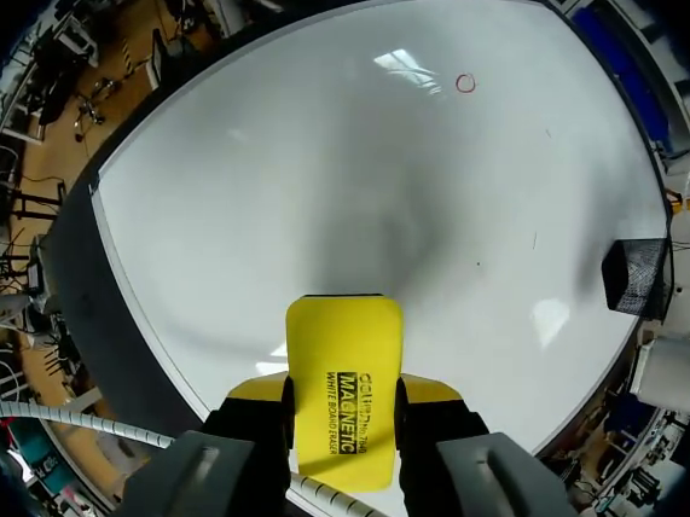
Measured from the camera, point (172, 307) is 17.6 centimetres away.
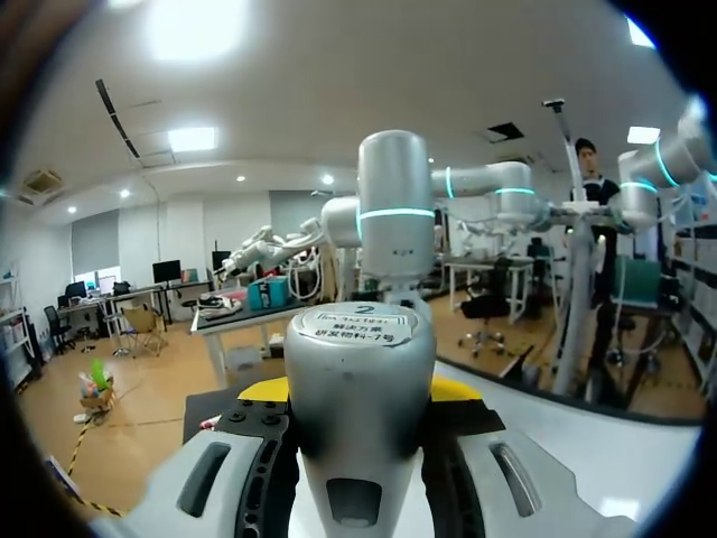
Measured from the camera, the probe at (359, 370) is 6.1 centimetres away.
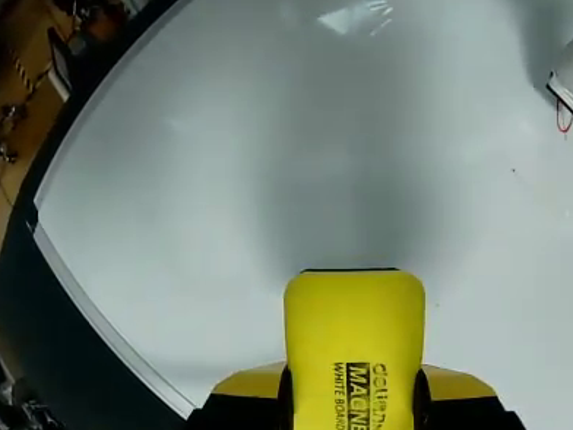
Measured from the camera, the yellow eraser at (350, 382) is 8.8 centimetres away.
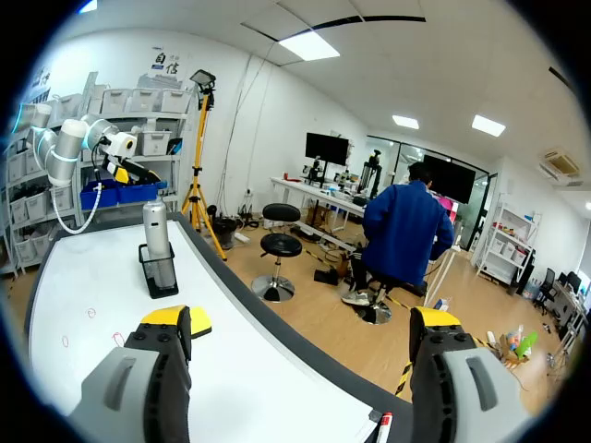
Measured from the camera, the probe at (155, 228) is 29.7 centimetres away.
